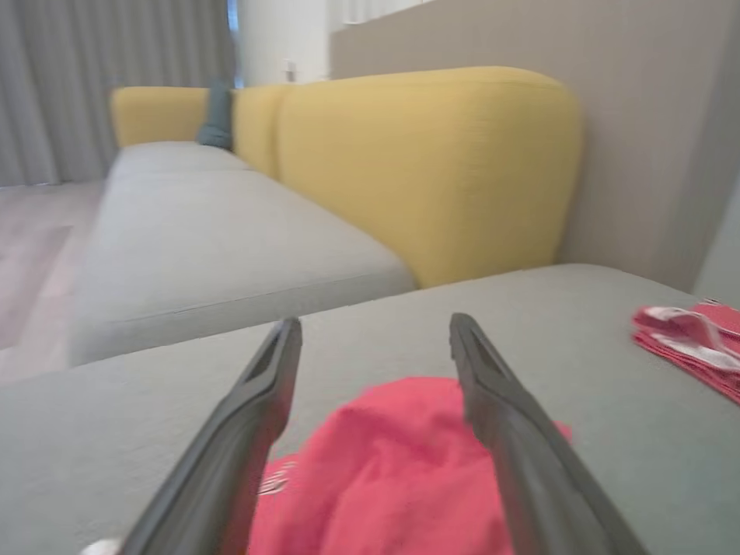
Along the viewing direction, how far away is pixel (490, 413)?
around 0.077 m
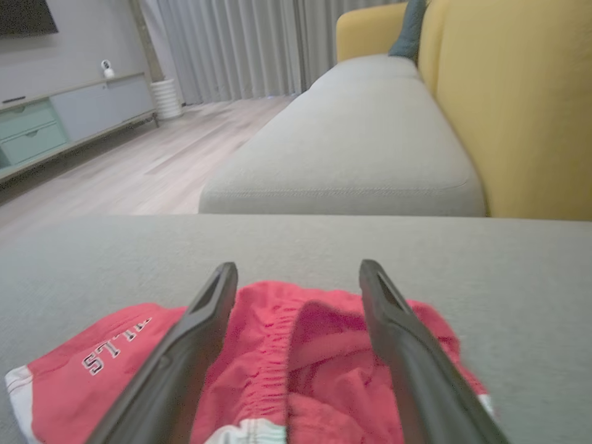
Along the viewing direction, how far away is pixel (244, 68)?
around 3.646 m
